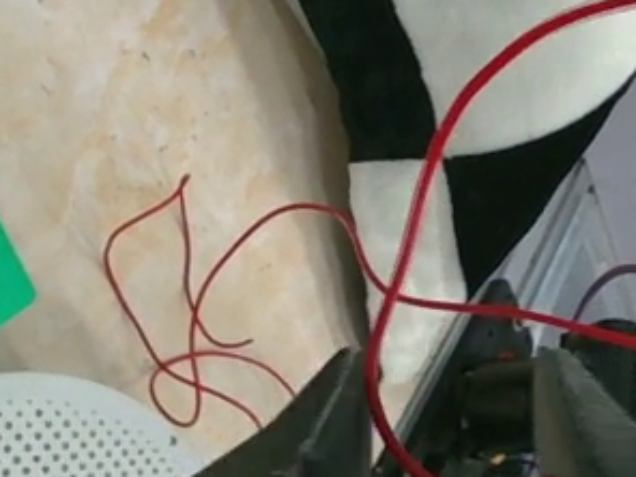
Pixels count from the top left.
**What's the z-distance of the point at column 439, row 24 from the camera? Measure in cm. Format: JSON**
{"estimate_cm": 43.4}

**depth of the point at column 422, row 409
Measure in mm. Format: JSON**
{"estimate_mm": 571}

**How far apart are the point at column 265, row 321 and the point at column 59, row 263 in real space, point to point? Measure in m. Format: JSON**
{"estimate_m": 0.122}

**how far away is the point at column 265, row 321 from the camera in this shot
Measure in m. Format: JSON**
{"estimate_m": 0.469}

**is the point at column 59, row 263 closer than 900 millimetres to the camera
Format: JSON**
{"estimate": true}

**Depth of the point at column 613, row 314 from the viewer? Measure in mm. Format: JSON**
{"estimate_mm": 855}

